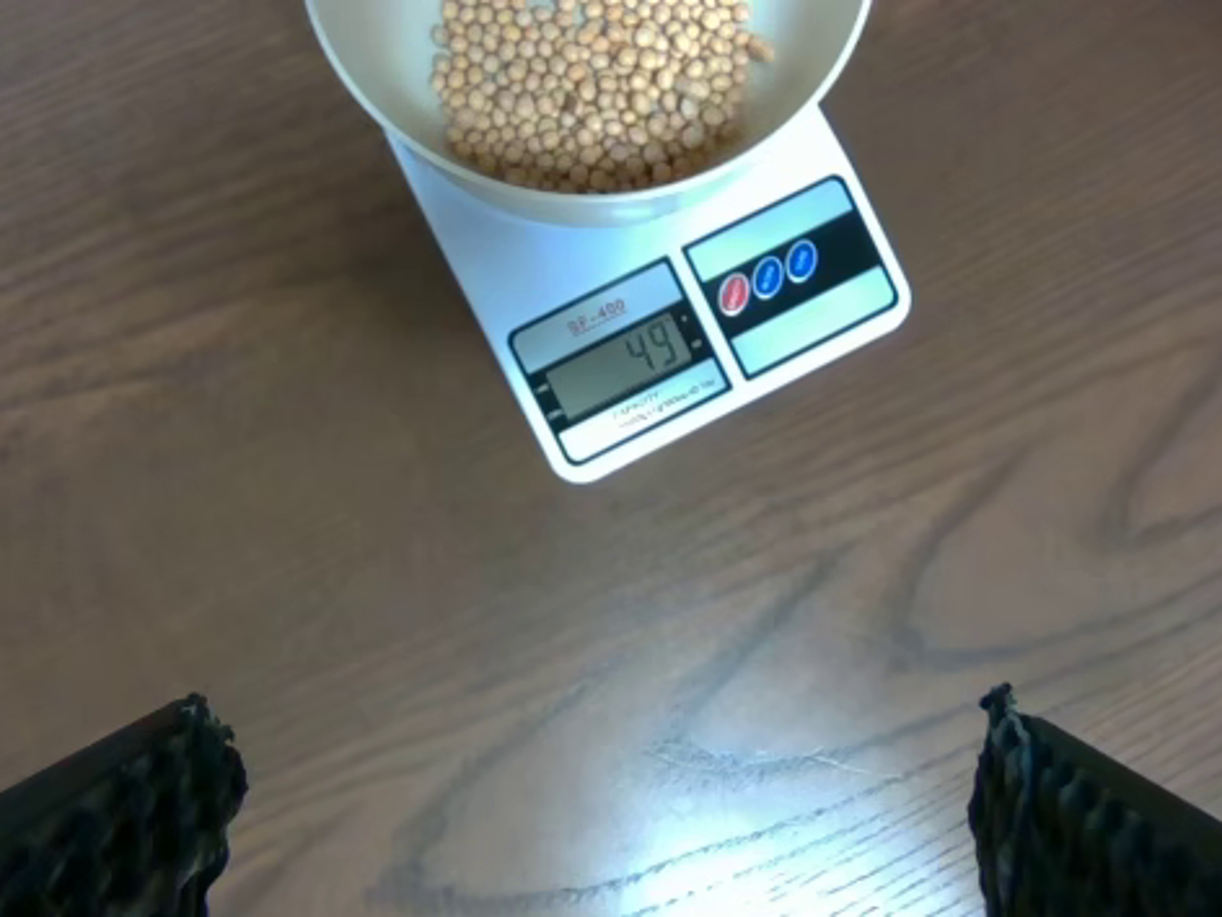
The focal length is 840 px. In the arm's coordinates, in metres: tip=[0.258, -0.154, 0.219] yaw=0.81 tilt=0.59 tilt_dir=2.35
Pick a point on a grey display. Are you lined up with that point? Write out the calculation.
Grey display: at (645, 353)
Going straight down, the gripper lands at: (598, 633)
Offset right in the picture ≈ 0.015 m
Offset up in the picture ≈ 0.104 m
Picture right, in the arm's axes = (cos(yaw), sin(yaw)) = (cos(0.81), sin(0.81)) = (0.689, 0.724)
Picture up, in the arm's axes = (-sin(yaw), cos(yaw)) = (-0.724, 0.689)
Move = offset right × picture right + offset up × picture up = 0.015 × (0.689, 0.724) + 0.104 × (-0.724, 0.689) = (-0.065, 0.083) m
Target = tip + move = (0.258, -0.154) + (-0.065, 0.083) = (0.193, -0.071) m
Distance to move = √((-0.065)² + 0.083²) = 0.105 m
Lined up (within 0.02 m)? 0.105 ≥ 0.02, so no
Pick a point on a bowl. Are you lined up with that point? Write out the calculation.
Bowl: at (392, 53)
Going straight down, the gripper lands at: (598, 633)
Offset right in the picture ≈ -0.072 m
Offset up in the picture ≈ 0.192 m
Picture right, in the arm's axes = (cos(yaw), sin(yaw)) = (cos(0.81), sin(0.81)) = (0.689, 0.724)
Picture up, in the arm's axes = (-sin(yaw), cos(yaw)) = (-0.724, 0.689)
Move = offset right × picture right + offset up × picture up = -0.072 × (0.689, 0.724) + 0.192 × (-0.724, 0.689) = (-0.189, 0.080) m
Target = tip + move = (0.258, -0.154) + (-0.189, 0.080) = (0.069, -0.074) m
Distance to move = √((-0.189)² + 0.080²) = 0.205 m
Lined up (within 0.02 m)? 0.205 ≥ 0.02, so no
